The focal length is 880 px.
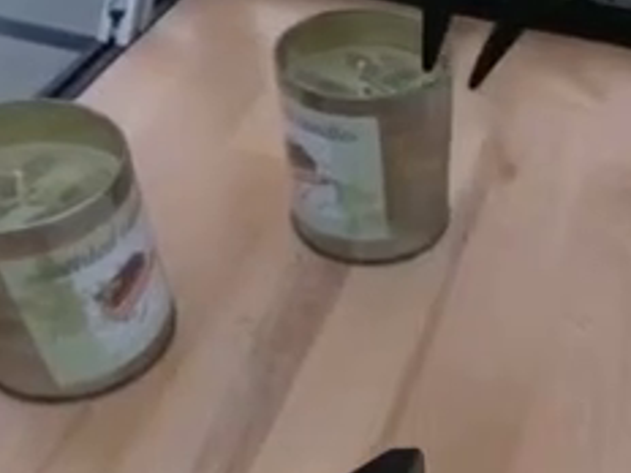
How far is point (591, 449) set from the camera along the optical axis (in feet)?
1.084

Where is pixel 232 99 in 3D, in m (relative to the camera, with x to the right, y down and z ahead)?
(-0.042, -0.076, 0.529)

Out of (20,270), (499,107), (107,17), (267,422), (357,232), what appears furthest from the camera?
(107,17)

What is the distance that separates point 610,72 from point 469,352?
0.255 m

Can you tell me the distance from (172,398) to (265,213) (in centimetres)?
11.7

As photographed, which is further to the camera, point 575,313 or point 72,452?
point 575,313

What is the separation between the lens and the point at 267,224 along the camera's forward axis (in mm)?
446

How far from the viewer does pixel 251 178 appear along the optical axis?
0.475 metres

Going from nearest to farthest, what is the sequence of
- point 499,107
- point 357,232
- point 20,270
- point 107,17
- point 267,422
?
point 20,270, point 267,422, point 357,232, point 499,107, point 107,17

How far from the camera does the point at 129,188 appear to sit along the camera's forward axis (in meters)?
0.344

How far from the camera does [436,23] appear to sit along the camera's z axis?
13.91 inches

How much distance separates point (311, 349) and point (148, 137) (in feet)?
0.582

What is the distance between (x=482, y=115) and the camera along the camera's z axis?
0.508 m

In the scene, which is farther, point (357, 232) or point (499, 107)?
point (499, 107)

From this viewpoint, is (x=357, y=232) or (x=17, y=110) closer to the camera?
(x=17, y=110)

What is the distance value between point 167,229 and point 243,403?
11.6 centimetres

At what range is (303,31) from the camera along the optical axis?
0.406 metres

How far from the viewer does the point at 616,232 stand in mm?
427

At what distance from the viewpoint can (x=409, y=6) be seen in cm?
60.6

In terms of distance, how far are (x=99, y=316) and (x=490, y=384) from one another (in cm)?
15.3

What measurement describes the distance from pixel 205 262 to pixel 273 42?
0.656 feet

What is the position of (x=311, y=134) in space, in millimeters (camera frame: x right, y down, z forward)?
(0, -42, 385)

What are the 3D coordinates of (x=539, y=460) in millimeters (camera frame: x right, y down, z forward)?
(86, 87, 330)
